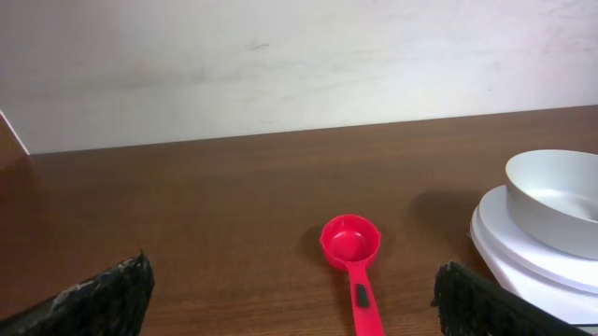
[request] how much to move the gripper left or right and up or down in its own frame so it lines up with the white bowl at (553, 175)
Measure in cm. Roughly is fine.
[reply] right 26, then down 7
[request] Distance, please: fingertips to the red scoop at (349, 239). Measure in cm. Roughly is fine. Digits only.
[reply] 24
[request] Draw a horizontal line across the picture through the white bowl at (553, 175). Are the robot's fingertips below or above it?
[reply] below
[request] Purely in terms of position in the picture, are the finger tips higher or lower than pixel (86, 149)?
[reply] lower
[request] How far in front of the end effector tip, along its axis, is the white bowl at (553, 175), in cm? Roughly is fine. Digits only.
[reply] 21
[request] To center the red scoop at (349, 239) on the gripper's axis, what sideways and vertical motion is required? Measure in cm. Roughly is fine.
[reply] right 5, then down 14
